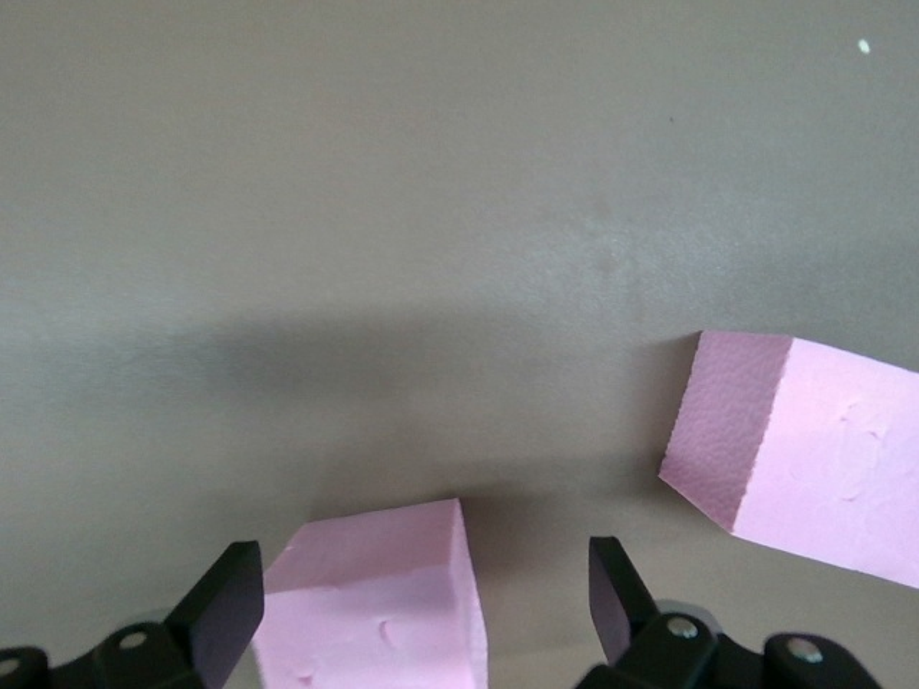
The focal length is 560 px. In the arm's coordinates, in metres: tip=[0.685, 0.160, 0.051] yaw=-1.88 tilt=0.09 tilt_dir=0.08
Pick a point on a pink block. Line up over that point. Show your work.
Pink block: pixel (382, 597)
Spot straight below the gripper: (431, 525)
Error right in the picture ≈ -0.013 m
Error up in the picture ≈ -0.014 m
Picture right, in the arm's axes = (cos(yaw), sin(yaw)) = (cos(-1.88), sin(-1.88)) = (-0.304, -0.953)
Picture up, in the arm's axes = (-sin(yaw), cos(yaw)) = (0.953, -0.304)
Move = error right × picture right + error up × picture up = -0.013 × (-0.304, -0.953) + (-0.014) × (0.953, -0.304) = (-0.009, 0.017) m
Goal = tip + move = (0.685, 0.160) + (-0.009, 0.017) = (0.676, 0.177) m
Distance to move = √((-0.009)² + 0.017²) = 0.019 m
Lined up to begin with (within 0.02 m)? 0.019 < 0.02, so yes
